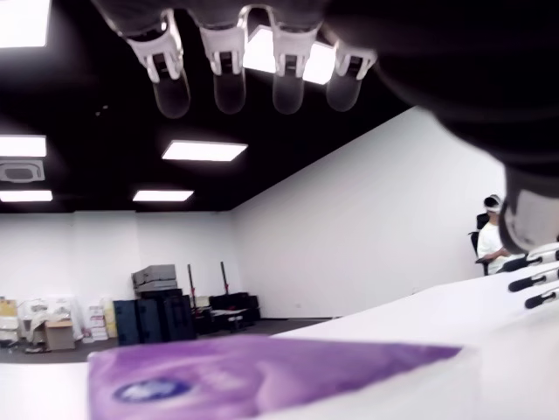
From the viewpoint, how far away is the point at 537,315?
28.0 cm

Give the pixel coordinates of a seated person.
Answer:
(493, 241)

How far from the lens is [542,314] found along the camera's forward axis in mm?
275

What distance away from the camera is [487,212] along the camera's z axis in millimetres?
2677
